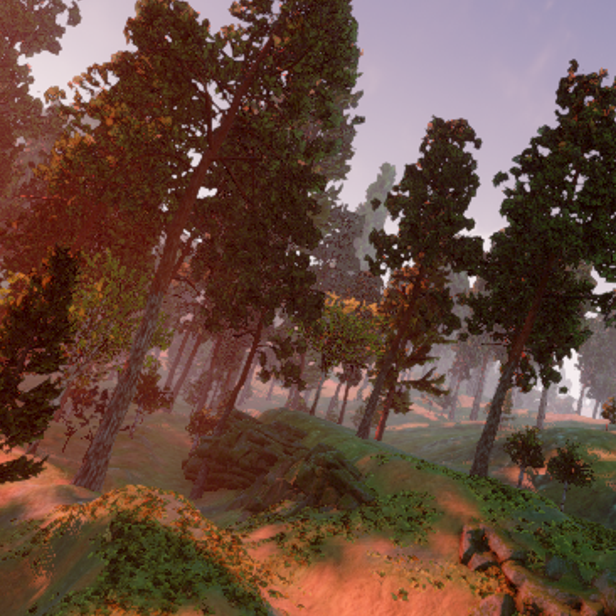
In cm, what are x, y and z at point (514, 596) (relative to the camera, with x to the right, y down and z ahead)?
(933, 1257, 2508)

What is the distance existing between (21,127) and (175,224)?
46.4 meters

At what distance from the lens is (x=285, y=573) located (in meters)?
28.5

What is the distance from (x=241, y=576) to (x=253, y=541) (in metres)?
6.50

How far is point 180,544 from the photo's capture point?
1002 inches

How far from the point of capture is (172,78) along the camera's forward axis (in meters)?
45.9

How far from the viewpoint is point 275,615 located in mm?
23709

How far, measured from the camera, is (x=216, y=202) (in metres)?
53.9

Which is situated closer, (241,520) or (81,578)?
(81,578)

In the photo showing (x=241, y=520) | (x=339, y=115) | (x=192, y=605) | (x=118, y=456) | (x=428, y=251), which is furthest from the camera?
(x=118, y=456)

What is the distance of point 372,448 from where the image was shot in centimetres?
4128

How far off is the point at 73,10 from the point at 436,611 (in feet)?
279

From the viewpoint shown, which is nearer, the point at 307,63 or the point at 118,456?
the point at 307,63

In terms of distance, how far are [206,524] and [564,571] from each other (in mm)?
16812

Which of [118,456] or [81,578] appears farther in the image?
[118,456]

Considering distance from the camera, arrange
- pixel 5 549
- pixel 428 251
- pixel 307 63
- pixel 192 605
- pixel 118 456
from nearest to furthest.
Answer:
1. pixel 192 605
2. pixel 5 549
3. pixel 428 251
4. pixel 307 63
5. pixel 118 456

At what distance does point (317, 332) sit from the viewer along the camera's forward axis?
46.3m

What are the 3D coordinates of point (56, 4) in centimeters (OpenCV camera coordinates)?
(-3496, -4298, 7466)

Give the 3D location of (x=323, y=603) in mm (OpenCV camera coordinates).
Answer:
(959, 12970, 26483)

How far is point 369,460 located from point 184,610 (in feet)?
57.7

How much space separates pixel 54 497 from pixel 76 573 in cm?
1202

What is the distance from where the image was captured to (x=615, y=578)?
931 inches

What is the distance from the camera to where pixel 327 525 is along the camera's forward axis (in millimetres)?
30861
